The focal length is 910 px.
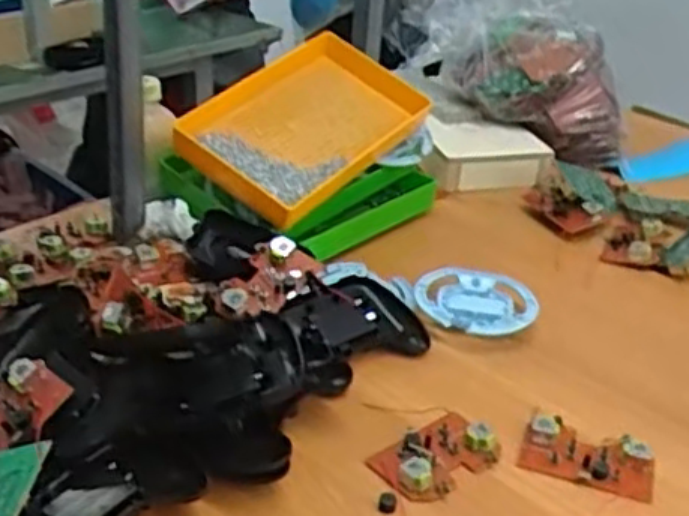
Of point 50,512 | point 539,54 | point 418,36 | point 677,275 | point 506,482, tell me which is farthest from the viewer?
point 418,36

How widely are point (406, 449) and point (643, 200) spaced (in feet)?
1.681

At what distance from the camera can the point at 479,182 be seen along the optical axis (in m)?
1.053

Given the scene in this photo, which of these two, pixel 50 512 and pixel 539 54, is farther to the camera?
pixel 539 54

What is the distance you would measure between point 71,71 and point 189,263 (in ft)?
2.053

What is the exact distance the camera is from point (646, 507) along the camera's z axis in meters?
0.626

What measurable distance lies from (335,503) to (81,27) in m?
0.960

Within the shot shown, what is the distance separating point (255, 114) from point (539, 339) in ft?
1.153

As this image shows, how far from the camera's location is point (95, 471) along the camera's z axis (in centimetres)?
58.0

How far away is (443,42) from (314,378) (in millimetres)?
622

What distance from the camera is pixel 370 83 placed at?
97.4 cm

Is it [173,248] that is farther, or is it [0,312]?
[173,248]

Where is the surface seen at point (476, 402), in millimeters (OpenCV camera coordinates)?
(101, 111, 702)

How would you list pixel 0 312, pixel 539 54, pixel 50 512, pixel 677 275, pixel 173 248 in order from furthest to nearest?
pixel 539 54
pixel 677 275
pixel 173 248
pixel 0 312
pixel 50 512

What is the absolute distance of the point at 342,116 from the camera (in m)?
0.950

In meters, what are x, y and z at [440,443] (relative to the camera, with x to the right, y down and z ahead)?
(0.069, 0.133, 0.655)

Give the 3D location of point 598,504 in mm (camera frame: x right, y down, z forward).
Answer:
(171, 166, 622)

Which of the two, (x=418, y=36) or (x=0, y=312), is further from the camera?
(x=418, y=36)

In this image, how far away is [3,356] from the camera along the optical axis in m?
0.637

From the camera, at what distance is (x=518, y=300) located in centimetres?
83.0

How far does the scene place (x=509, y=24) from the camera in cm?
115.8

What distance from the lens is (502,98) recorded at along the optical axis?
43.59 inches

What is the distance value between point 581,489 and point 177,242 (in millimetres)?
400
